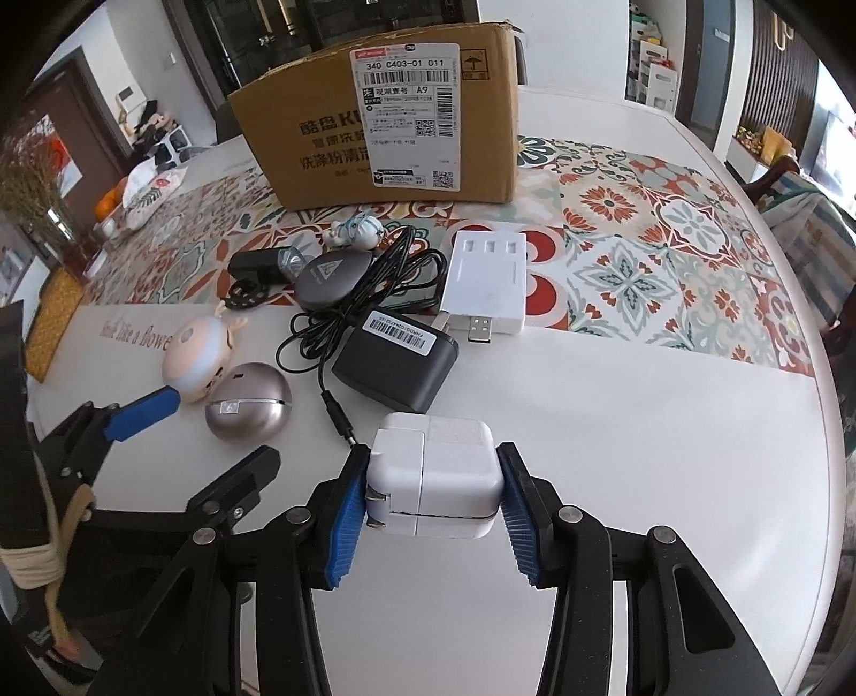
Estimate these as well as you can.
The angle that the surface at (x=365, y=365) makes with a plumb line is 79°.
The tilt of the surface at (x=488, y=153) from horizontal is 86°.
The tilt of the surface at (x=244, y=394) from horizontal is 6°.
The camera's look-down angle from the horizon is 57°.
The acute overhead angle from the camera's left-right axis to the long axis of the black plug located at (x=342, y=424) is 60°.
